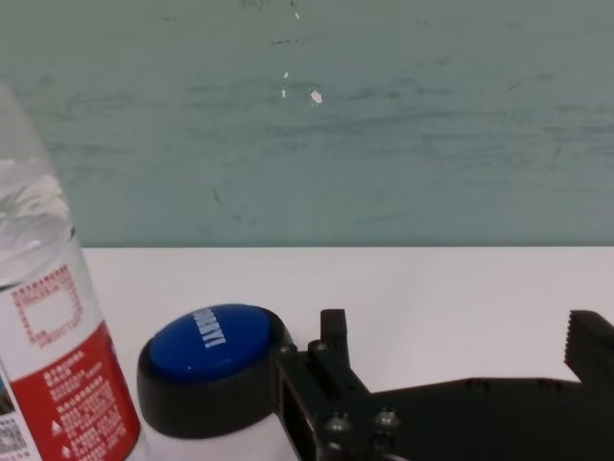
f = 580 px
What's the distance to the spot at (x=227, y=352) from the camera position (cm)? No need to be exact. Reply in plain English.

In camera coordinates, the spot at (x=227, y=352) has a depth of 29 cm.

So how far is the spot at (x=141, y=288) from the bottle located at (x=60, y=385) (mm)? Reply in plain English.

distance from the spot at (x=141, y=288) to the bottle located at (x=60, y=385) is roughly 275 mm

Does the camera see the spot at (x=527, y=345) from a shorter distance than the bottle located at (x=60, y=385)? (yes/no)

no

